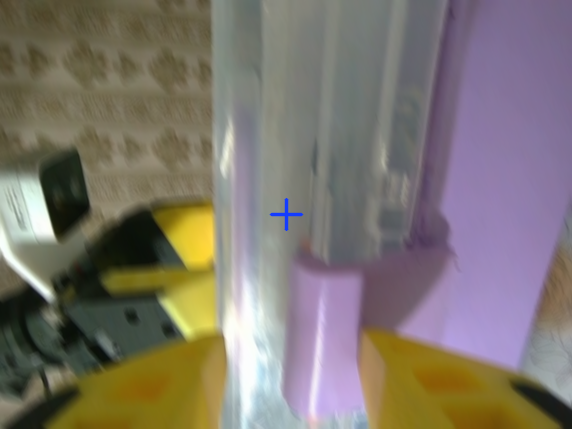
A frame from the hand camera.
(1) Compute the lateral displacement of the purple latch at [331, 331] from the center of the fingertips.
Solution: Right: 10 millimeters.
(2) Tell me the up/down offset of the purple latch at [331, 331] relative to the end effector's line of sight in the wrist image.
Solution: Up: 6 millimeters.
